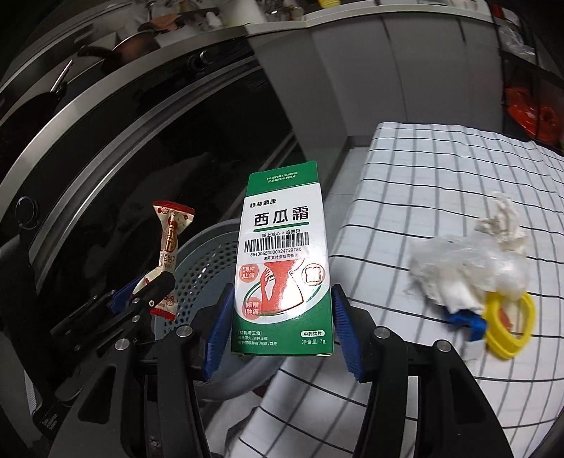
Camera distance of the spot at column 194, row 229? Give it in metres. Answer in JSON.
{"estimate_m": 0.44}
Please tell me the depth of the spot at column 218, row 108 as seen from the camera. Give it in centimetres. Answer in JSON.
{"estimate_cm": 44}
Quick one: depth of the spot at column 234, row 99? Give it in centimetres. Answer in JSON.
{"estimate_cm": 47}
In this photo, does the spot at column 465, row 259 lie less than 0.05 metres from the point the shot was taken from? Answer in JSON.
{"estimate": false}
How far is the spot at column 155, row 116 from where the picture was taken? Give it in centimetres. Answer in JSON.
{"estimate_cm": 32}
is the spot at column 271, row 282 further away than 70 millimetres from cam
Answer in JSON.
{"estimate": true}
